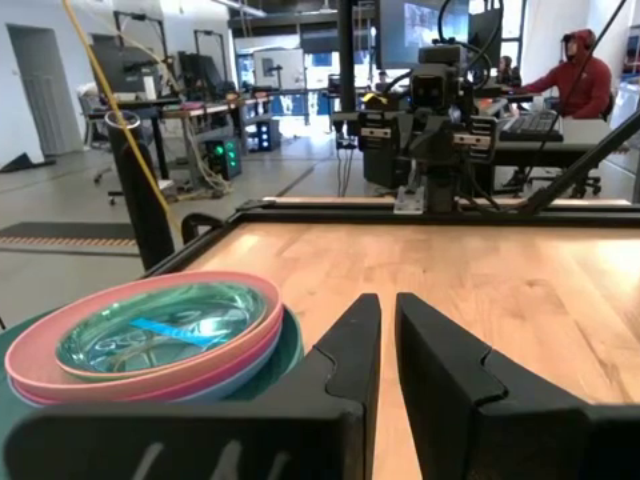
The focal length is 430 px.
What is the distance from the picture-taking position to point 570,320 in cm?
43.4

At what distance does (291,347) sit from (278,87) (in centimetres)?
570.3

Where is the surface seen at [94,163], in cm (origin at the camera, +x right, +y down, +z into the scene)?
(-326.2, -111.0, 645.0)

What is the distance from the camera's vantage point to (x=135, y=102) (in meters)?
4.578

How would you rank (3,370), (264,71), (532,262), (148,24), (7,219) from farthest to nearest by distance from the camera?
1. (264,71)
2. (148,24)
3. (7,219)
4. (532,262)
5. (3,370)

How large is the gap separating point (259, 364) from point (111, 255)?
3.387 meters

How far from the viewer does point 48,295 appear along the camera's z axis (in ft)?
9.082

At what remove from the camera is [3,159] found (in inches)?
238.41

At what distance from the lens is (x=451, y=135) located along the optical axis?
0.552 meters

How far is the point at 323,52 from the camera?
18.052ft

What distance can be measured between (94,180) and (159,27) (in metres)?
2.096

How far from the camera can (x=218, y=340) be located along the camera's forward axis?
0.346 m

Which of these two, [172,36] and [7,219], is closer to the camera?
[7,219]

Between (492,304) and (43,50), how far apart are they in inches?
297.55

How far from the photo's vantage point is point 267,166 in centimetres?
610.9

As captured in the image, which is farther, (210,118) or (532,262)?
(210,118)

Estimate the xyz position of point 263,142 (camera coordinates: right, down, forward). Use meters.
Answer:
(-0.790, -1.388, 6.200)

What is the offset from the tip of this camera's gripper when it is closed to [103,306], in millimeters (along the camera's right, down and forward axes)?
(-211, 39, 291)

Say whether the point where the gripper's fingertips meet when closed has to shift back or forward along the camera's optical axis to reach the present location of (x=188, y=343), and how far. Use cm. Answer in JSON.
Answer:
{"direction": "forward", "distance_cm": 24.1}

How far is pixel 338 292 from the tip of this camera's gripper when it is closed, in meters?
0.429

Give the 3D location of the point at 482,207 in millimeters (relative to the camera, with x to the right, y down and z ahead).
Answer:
(283, -57, 736)

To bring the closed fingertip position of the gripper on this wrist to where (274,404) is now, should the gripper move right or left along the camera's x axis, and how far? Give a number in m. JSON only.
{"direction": "left", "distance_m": 0.023}

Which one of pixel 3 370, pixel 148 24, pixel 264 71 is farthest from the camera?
pixel 264 71

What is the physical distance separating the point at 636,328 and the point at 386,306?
0.256 m

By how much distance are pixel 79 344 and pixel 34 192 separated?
19.694 ft

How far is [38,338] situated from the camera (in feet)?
1.107

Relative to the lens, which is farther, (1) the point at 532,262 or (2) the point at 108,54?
(2) the point at 108,54
